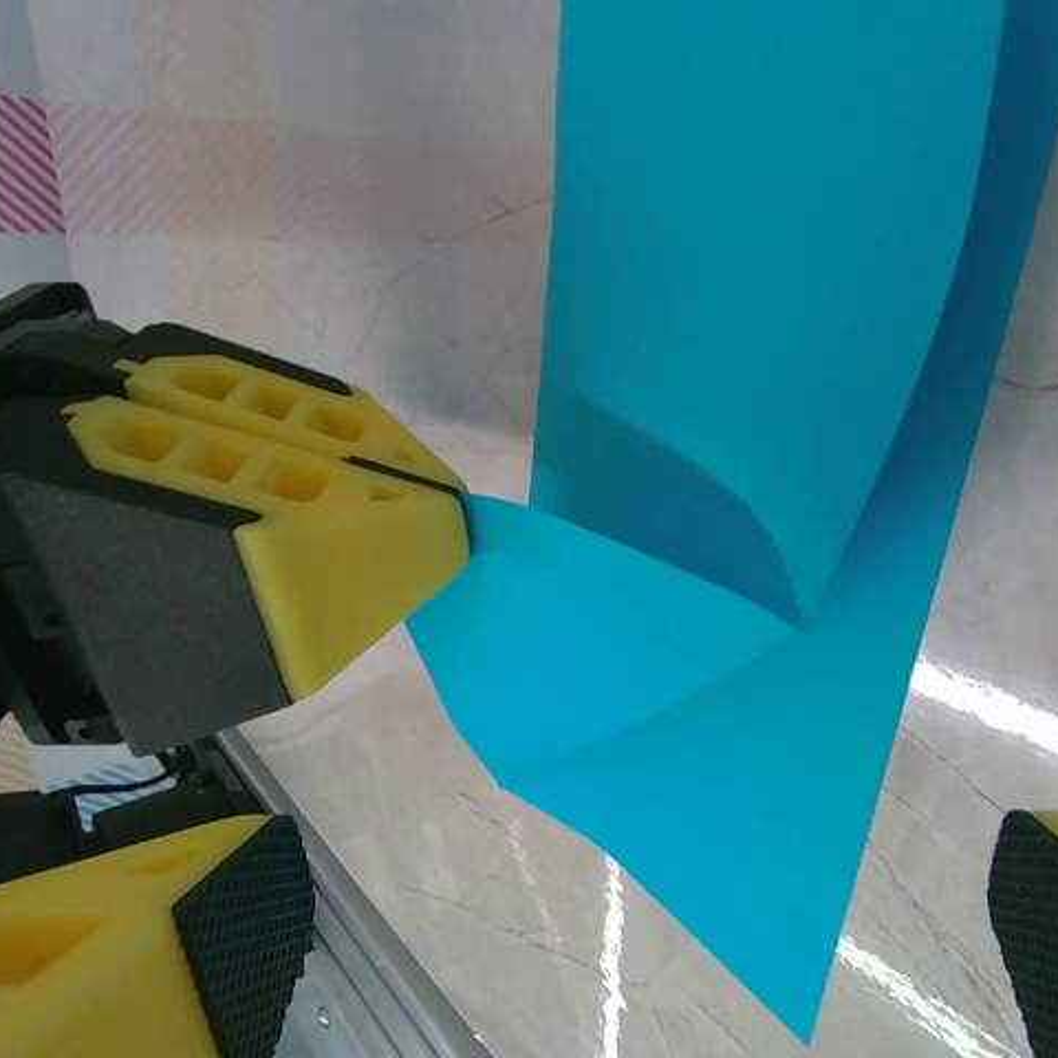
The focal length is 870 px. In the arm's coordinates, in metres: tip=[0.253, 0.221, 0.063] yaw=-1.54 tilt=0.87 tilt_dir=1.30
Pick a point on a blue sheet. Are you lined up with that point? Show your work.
Blue sheet: at (673, 644)
Going straight down, the gripper lands at: (928, 710)
Gap right in the picture ≈ -0.046 m
Gap up in the picture ≈ -0.001 m
Picture right, in the arm's axes = (cos(yaw), sin(yaw)) = (cos(-1.54), sin(-1.54)) = (0.031, -1.000)
Picture up, in the arm's axes = (-sin(yaw), cos(yaw)) = (1.000, 0.031)
Move = gap right × picture right + gap up × picture up = -0.046 × (0.031, -1.000) + (-0.001) × (1.000, 0.031) = (-0.002, 0.046) m
Goal = tip + move = (0.253, 0.221) + (-0.002, 0.046) = (0.251, 0.267) m
Length of the move = √((-0.002)² + 0.046²) = 0.046 m
Lined up (within 0.02 m)? 0.046 ≥ 0.02, so no
